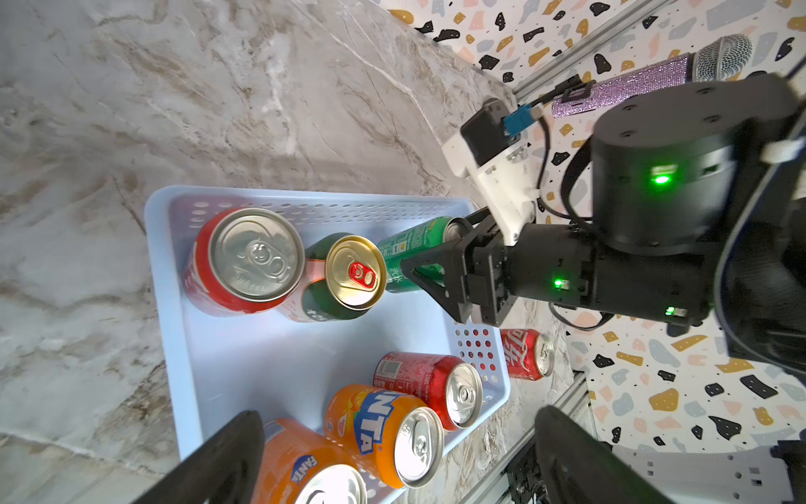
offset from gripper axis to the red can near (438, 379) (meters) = right: 0.04, down: 0.12
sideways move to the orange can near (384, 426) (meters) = left: 0.01
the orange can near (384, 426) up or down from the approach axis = down
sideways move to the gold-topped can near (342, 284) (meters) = left: 0.04
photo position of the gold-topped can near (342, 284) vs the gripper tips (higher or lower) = higher
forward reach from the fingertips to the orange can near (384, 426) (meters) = 0.08
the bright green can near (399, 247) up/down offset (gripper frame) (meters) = down: 0.03
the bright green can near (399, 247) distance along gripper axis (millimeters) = 202
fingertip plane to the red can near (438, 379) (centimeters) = 13
